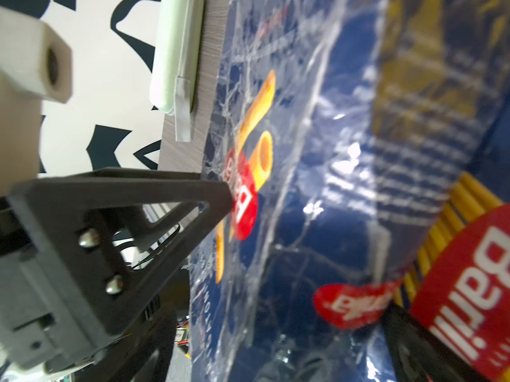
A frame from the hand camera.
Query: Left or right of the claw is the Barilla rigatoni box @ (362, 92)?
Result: right
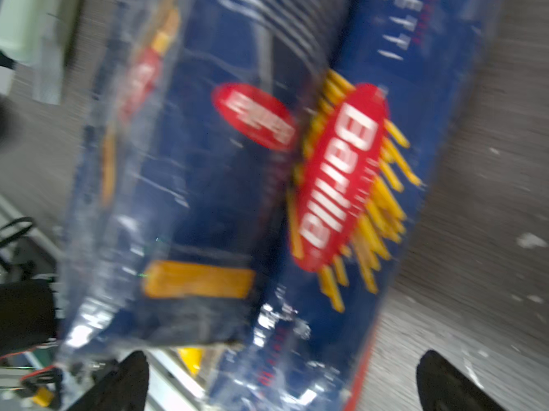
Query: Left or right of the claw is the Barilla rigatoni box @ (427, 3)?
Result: right
